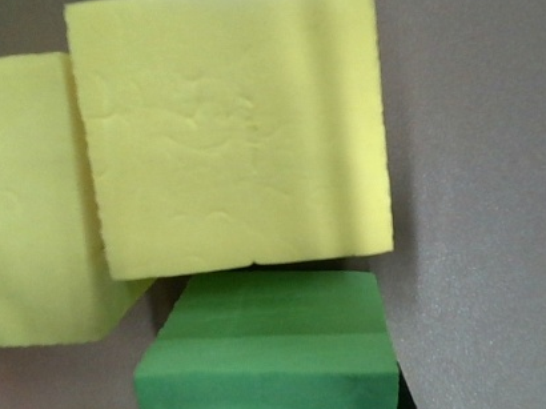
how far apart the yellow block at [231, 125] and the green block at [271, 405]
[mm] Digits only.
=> 60
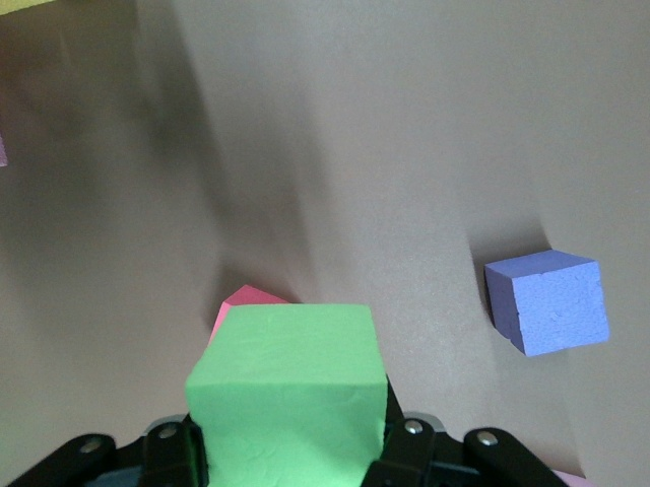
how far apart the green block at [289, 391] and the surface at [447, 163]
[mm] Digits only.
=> 260
